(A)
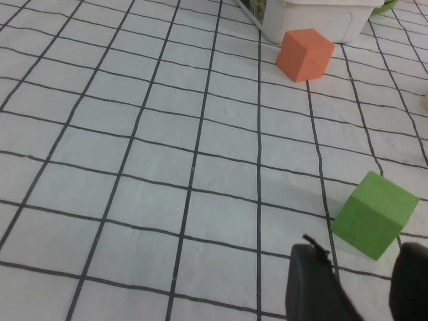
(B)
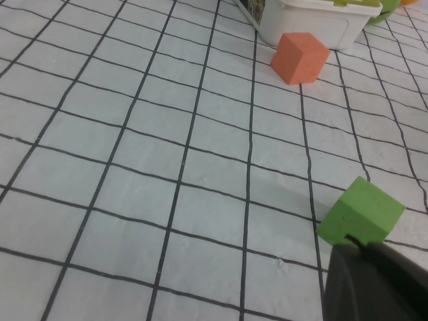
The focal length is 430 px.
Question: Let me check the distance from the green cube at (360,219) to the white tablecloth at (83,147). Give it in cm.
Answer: It's about 18.4 cm.

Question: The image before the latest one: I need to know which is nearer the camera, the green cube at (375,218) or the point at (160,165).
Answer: The green cube at (375,218), it seems.

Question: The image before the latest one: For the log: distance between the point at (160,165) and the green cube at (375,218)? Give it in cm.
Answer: The distance is about 14.6 cm.

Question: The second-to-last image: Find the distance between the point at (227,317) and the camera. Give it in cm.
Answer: 23.0 cm from the camera.

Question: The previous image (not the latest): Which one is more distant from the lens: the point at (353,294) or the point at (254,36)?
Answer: I think the point at (254,36).

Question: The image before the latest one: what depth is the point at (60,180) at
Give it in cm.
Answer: 28.0 cm, roughly.

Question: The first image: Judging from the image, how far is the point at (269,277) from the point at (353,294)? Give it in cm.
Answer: approx 5.0 cm

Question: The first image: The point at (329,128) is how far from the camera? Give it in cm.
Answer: Looks like 38.8 cm.

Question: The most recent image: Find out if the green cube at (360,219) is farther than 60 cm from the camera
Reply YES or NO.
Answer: NO.

